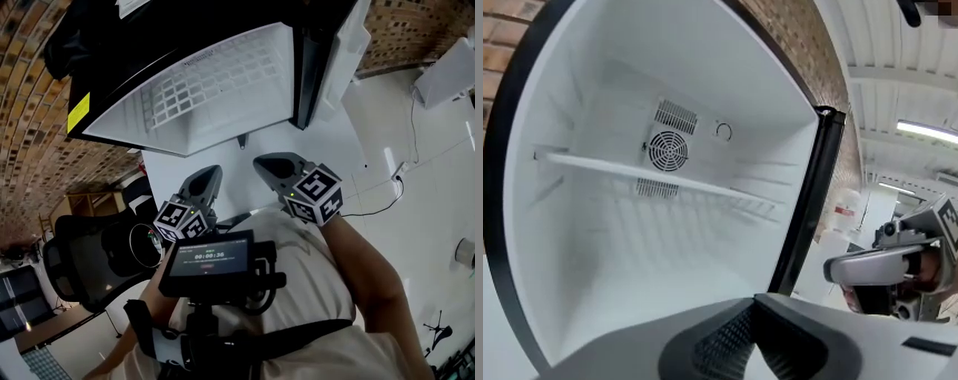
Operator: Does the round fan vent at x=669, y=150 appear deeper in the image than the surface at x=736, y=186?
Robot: no
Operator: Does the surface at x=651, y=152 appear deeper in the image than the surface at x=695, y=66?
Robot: yes
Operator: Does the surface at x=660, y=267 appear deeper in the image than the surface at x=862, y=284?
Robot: yes
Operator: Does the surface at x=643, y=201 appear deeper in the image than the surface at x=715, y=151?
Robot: no
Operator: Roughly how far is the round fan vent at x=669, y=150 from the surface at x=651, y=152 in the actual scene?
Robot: 3.6 cm
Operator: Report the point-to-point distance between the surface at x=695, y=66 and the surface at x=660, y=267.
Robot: 38.6 cm
